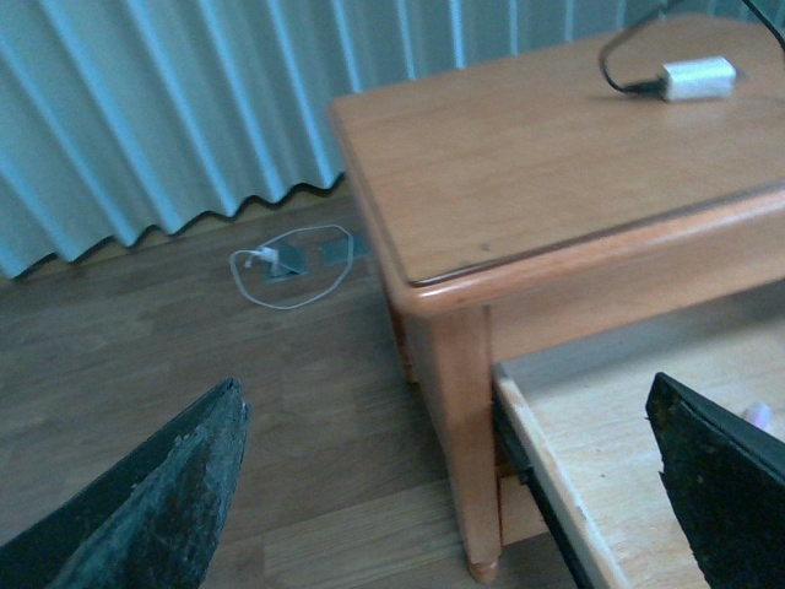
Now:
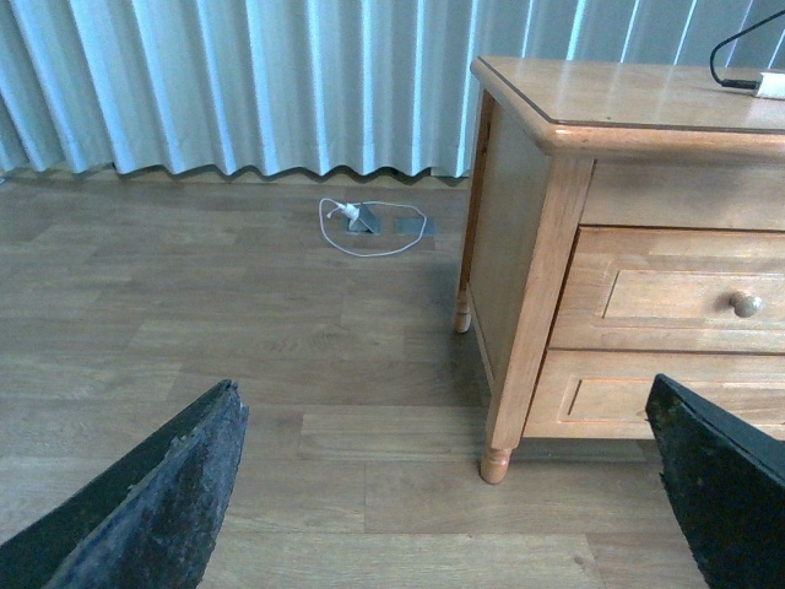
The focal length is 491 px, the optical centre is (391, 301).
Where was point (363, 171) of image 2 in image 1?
[273, 198]
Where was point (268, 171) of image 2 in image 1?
[171, 228]
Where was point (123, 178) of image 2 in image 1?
[17, 281]
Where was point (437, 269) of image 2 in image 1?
[375, 301]
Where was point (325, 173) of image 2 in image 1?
[234, 212]
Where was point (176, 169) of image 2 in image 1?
[70, 256]
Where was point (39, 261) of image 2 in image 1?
out of view
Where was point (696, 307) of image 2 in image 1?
hidden
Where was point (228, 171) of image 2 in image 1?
[128, 241]
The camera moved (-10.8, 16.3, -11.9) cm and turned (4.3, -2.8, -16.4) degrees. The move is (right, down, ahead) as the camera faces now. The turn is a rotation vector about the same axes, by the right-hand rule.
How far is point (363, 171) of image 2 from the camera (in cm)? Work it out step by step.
In image 1: (273, 198)
Lens distortion: small
Without the rotation = (273, 198) rotated by (-4.3, 2.8, 16.4) degrees = (327, 211)
Shift in y = 211 - 171 = 40 px
Pixels from centre = 211 - 301 = -90 px
Depth = (focal length * move down - pixels from centre * move ahead) / shift = (491 * 16.3 - (-90) * (-11.9)) / 40 = (8003.3 - 1071) / 40 = 6932.3 / 40 = 173.3 cm
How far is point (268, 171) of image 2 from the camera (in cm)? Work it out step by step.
In image 1: (171, 228)
Lens distortion: small
Without the rotation = (171, 228) rotated by (-4.3, 2.8, 16.4) degrees = (225, 212)
Shift in x = 225 - 268 = -43 px
Pixels from centre = 225 - 391 = -166 px
Depth = (focal length * move right - pixels from centre * move ahead) / shift = (491 * (-10.8) - (-166) * (-11.9)) / (-43) = (-5302.8 - 1975.4) / (-43) = -7278.2 / (-43) = 169.3 cm
